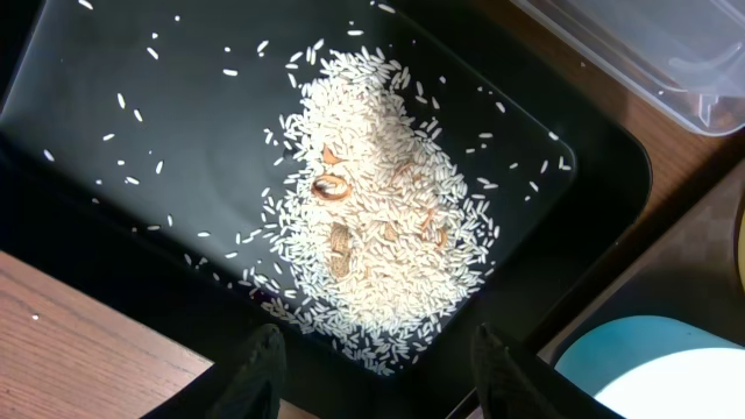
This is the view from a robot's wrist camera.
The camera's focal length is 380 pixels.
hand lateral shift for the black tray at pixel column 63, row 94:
left by 5.8 in
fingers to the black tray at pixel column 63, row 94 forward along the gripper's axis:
4.3 in
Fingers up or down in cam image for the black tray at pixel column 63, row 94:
up
